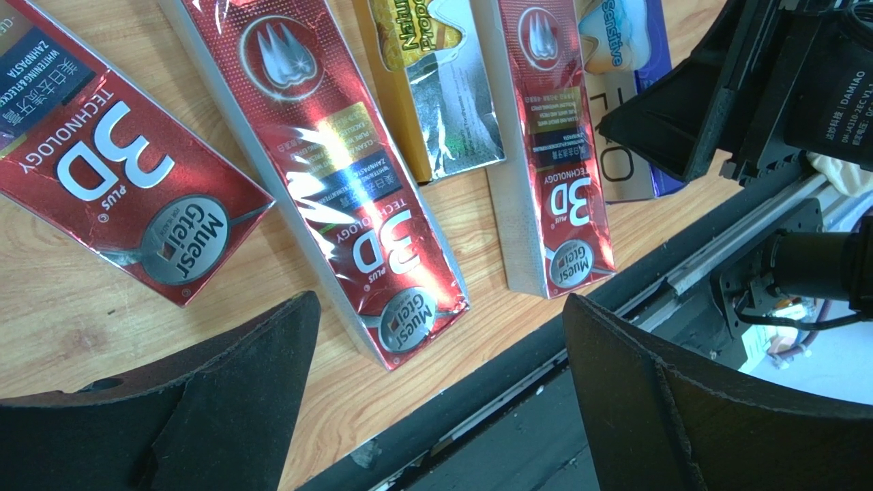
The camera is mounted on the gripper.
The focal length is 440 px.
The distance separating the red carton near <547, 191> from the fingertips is 5.1 inches.
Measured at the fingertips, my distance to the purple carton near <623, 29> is 8.9 inches.
